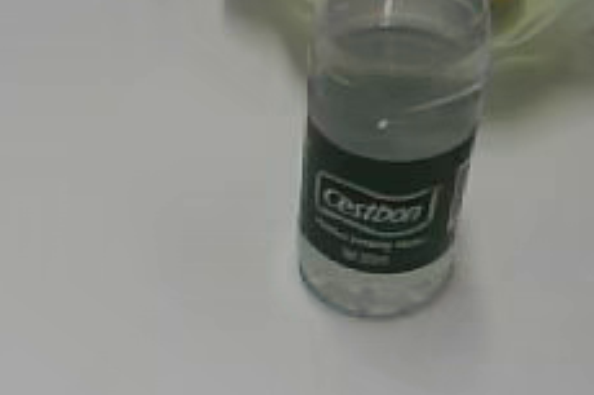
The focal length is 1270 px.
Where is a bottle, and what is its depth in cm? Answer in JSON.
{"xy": [399, 50], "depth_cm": 39.2}
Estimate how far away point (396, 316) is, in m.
0.474
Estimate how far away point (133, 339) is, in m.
0.467
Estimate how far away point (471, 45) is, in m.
0.396
